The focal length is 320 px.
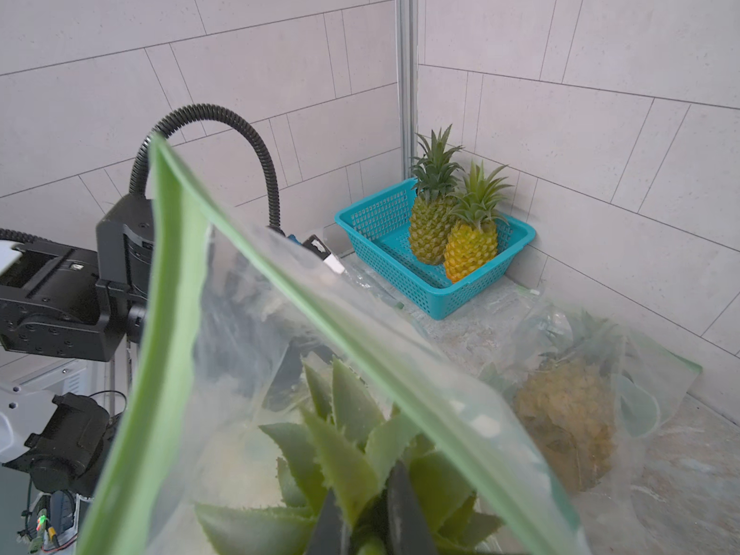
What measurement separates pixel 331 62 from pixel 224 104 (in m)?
0.22

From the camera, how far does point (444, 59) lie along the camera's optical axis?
0.61 meters

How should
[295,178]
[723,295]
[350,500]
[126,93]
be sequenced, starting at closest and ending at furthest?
[350,500] → [723,295] → [126,93] → [295,178]

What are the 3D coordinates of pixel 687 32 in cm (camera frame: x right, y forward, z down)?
(32.6, 34.4, -23.3)

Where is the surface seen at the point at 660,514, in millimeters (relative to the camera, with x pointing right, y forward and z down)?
(344, 361, 260)

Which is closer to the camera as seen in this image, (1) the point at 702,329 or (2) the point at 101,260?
(2) the point at 101,260

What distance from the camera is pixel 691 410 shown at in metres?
0.44

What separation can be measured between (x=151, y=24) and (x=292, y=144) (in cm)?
26.7

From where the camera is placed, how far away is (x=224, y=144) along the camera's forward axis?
623mm

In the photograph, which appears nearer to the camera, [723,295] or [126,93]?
[723,295]

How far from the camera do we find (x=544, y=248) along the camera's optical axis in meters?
0.58

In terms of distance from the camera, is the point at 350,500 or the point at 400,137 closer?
the point at 350,500

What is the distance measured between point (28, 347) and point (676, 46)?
2.151 ft

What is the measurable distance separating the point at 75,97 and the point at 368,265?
1.834 ft

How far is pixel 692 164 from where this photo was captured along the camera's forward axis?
0.38 m

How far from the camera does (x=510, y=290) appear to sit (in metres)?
0.65

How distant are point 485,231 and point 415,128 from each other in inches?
12.15

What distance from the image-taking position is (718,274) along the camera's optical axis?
15.49 inches

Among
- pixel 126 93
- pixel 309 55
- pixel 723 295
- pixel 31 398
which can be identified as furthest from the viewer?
pixel 309 55

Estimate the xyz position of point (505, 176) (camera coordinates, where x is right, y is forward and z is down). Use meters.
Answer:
(0.246, 0.589, -0.169)

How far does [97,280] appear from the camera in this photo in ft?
0.82

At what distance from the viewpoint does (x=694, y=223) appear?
0.39 m

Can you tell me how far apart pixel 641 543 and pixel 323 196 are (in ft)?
2.48
